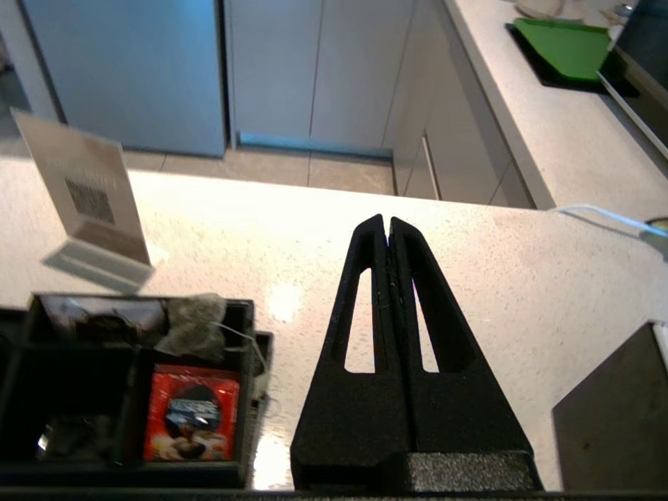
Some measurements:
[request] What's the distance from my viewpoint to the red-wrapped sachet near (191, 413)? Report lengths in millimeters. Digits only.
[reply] 338
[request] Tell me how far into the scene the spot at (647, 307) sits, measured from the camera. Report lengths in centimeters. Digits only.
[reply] 53.0
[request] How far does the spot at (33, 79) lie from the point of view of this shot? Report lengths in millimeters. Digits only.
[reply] 1724
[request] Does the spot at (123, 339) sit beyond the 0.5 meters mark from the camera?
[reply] no
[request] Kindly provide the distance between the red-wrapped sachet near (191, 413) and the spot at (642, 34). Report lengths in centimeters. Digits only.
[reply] 89.7
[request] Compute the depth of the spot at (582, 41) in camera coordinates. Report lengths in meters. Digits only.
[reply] 0.986
